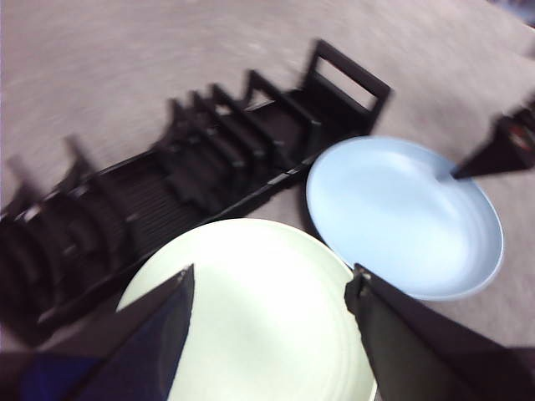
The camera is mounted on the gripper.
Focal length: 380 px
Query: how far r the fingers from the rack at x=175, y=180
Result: ~26.8 centimetres
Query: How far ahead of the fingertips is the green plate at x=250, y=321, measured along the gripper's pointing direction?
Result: ~14.8 centimetres
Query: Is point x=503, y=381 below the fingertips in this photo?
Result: yes
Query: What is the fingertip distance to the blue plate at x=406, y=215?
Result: ~31.7 centimetres
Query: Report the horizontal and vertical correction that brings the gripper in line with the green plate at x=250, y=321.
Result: left 2.0 centimetres; down 13.4 centimetres
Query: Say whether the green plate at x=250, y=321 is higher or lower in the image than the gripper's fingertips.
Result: lower
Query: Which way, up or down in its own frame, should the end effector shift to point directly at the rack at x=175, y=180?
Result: down
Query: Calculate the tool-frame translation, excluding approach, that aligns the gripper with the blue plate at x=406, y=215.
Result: right 14.5 centimetres; down 8.8 centimetres
